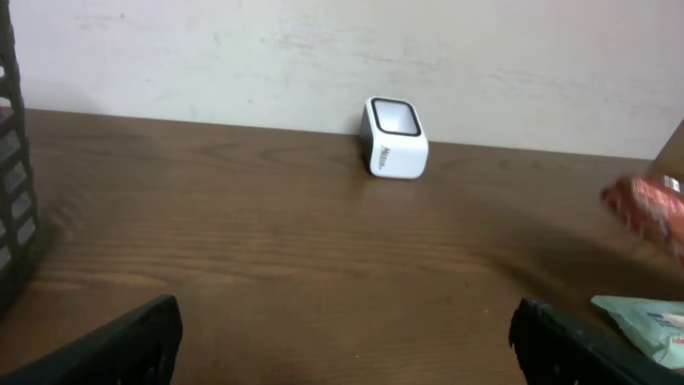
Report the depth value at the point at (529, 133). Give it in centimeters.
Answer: The point at (529, 133) sits about 73.3cm away.
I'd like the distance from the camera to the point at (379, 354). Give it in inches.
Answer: Roughly 10.9in.
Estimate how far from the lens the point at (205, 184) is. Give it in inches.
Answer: Its depth is about 16.9in.
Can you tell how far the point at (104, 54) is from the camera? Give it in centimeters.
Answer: I'd estimate 48.5cm.
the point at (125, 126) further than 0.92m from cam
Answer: No.
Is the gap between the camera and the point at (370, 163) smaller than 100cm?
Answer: Yes.
